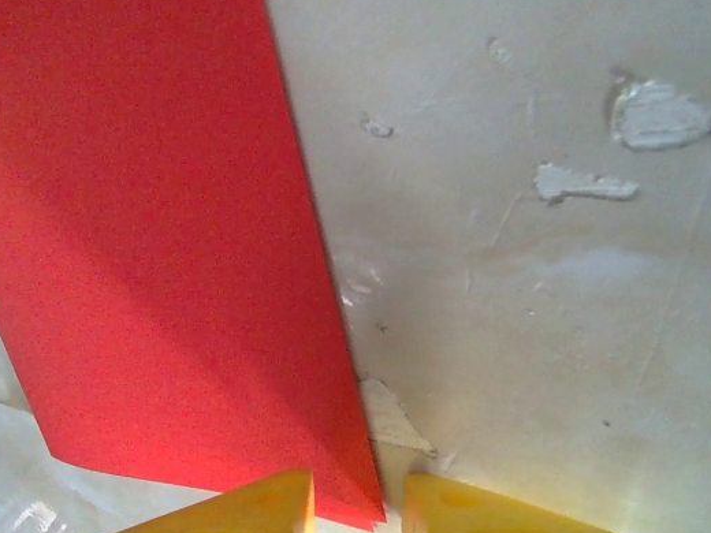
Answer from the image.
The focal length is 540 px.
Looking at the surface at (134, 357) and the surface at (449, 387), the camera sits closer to the surface at (449, 387).
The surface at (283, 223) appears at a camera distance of 8.1 centimetres.
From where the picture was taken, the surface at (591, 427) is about 7.0 centimetres away.
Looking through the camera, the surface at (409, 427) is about 8.4 centimetres away.
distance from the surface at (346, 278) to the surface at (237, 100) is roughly 3.0 centimetres
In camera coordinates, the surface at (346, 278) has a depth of 8.0 centimetres.
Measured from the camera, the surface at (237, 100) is 7.8 centimetres away.
